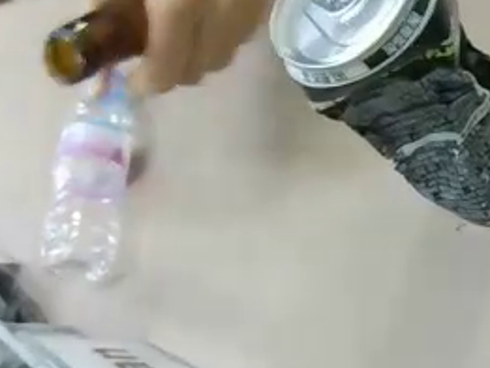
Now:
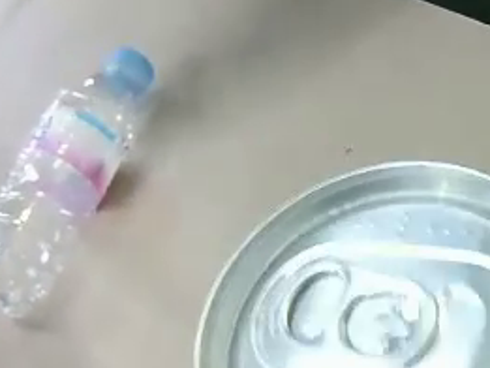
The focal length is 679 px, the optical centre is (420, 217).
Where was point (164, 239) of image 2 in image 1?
[183, 173]
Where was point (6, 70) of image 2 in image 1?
[2, 153]
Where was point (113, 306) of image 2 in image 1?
[166, 232]
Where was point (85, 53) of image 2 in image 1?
[63, 104]
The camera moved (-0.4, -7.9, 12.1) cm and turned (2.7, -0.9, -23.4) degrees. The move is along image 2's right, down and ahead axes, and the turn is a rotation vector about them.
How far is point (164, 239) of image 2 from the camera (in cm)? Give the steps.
In image 1: (183, 173)
Lens distortion: too large to triangulate
Depth by eye ≈ 32.2 cm
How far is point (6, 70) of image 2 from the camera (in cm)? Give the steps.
In image 1: (2, 153)
Lens distortion: too large to triangulate
Depth by eye ≈ 54.9 cm
